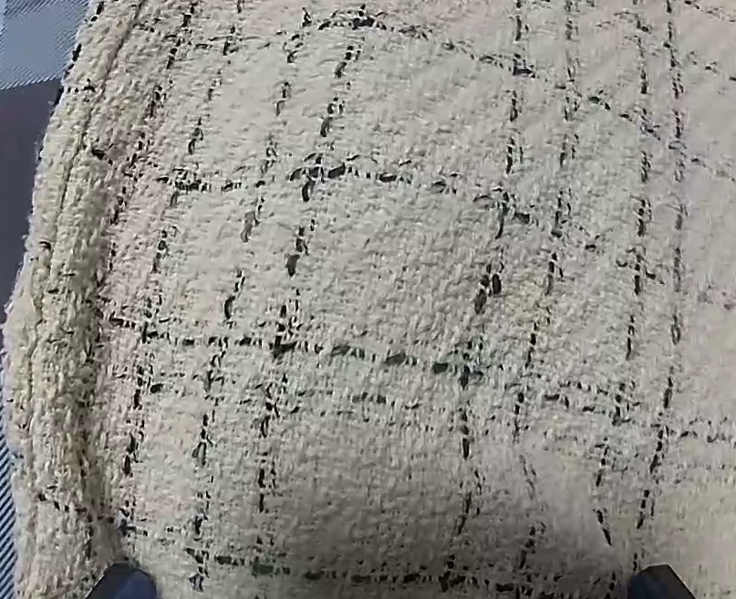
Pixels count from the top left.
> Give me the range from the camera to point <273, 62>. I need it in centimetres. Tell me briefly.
Close to 11.0 cm.
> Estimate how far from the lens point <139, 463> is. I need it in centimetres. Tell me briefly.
About 9.5 cm from the camera.
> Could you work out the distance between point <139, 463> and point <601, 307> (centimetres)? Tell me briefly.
Somewhere around 9.5 cm.
